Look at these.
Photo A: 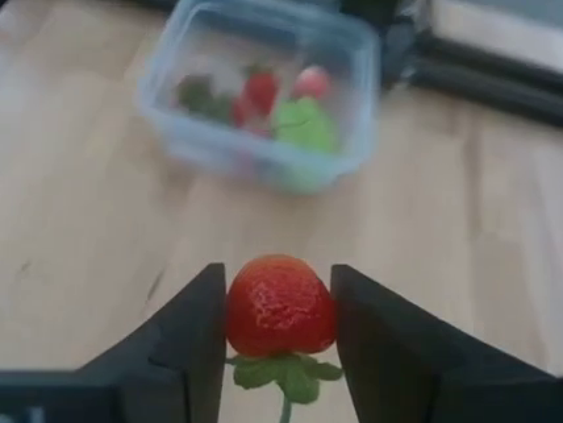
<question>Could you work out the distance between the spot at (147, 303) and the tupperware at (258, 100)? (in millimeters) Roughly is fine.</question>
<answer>approximately 198 millimeters</answer>
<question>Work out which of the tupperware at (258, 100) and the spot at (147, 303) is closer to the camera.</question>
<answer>the spot at (147, 303)</answer>
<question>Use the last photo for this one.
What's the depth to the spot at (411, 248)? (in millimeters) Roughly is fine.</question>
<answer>approximately 371 millimeters</answer>
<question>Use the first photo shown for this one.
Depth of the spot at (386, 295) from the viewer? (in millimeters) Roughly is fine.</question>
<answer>approximately 89 millimeters</answer>
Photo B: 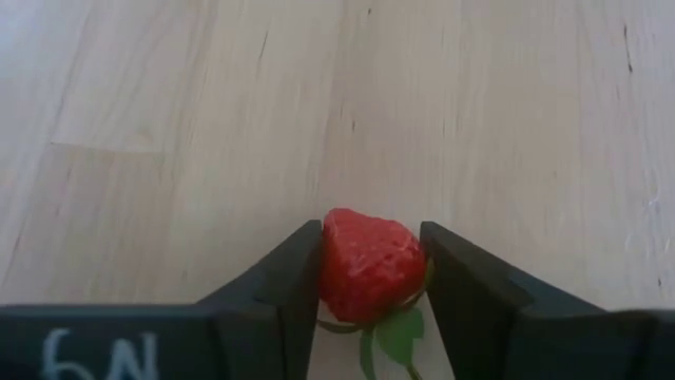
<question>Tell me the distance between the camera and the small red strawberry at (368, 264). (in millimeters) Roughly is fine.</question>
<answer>approximately 93 millimeters</answer>
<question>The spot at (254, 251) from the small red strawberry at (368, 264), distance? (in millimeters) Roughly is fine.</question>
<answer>approximately 42 millimeters</answer>
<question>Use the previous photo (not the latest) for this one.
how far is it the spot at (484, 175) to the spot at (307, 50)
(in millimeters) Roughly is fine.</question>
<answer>approximately 212 millimeters</answer>
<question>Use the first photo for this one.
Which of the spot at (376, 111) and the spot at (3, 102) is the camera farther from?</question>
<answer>the spot at (376, 111)</answer>
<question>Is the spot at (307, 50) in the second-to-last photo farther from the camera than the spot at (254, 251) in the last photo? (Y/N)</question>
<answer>Y</answer>
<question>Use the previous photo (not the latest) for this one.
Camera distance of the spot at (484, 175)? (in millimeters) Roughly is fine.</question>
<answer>approximately 443 millimeters</answer>
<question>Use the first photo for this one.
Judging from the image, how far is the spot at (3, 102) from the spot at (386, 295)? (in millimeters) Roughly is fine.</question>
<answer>approximately 373 millimeters</answer>
